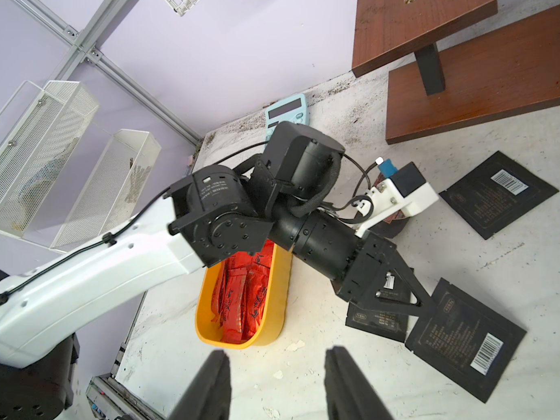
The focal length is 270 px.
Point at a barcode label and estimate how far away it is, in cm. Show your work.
Pixel: (492, 343)
Endpoints: (477, 370), (495, 337)
Size in the image = √((495 − 477)² + (370 − 337)²) = 38 px
Real size ≈ 3.7 cm
Depth = focal length × real size / size in the image = 270 × 3.7 / 38 = 26.3 cm
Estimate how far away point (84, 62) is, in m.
0.746
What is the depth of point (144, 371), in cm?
61.2
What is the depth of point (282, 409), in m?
0.387
